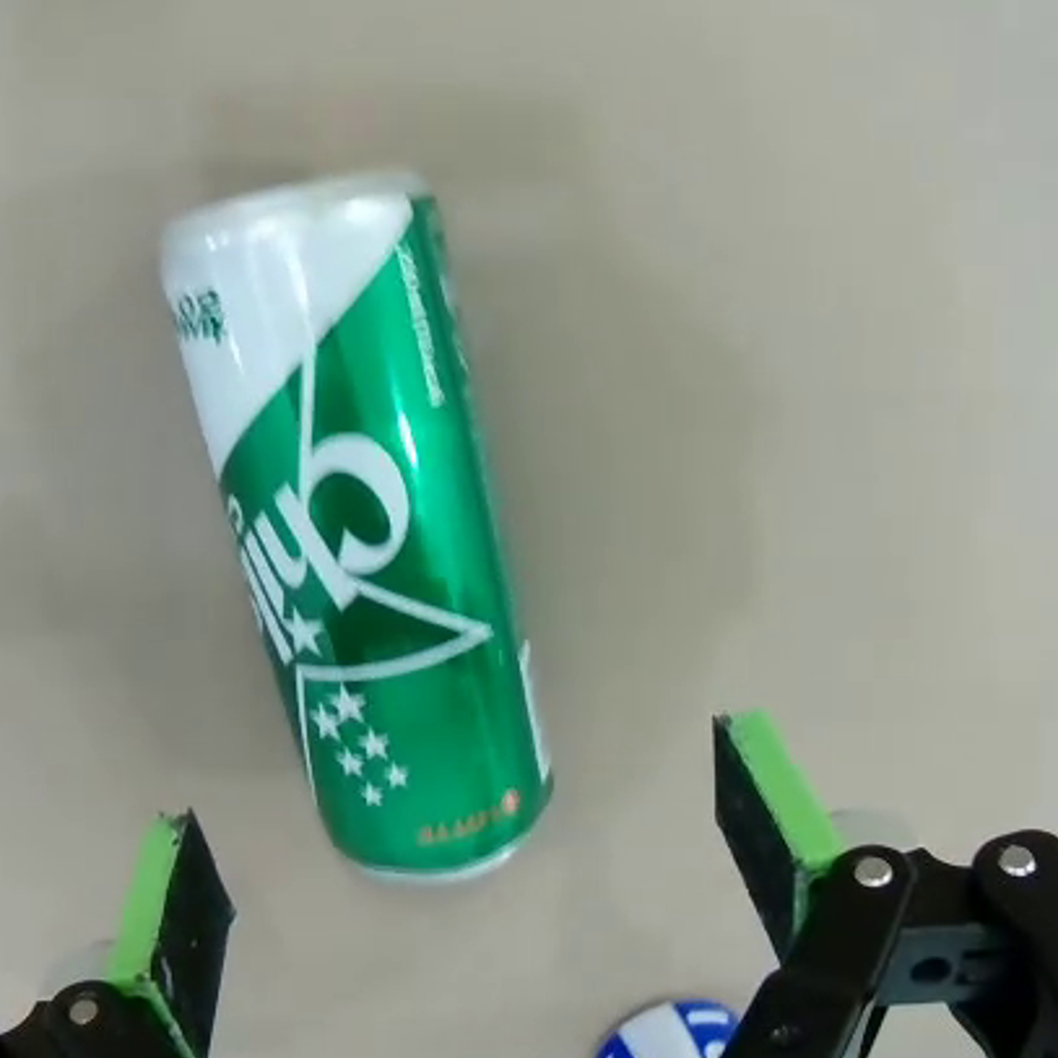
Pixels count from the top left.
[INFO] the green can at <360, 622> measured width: 1.8 inches.
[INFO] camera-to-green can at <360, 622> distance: 6.4 inches.
